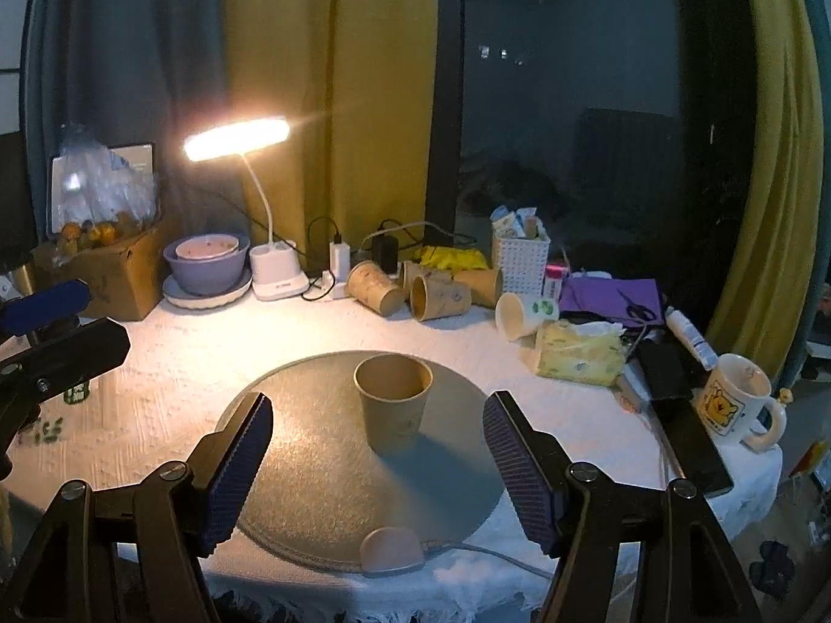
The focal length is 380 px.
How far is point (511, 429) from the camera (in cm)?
9.3
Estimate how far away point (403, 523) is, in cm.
27.6
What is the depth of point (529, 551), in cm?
24.3
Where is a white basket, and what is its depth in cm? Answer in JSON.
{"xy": [522, 260], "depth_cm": 62.8}
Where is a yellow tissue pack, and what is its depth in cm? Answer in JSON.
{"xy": [576, 353], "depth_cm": 42.7}
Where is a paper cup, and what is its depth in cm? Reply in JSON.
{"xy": [390, 383], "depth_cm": 36.5}
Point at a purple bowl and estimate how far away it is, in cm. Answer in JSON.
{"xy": [198, 276], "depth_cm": 58.5}
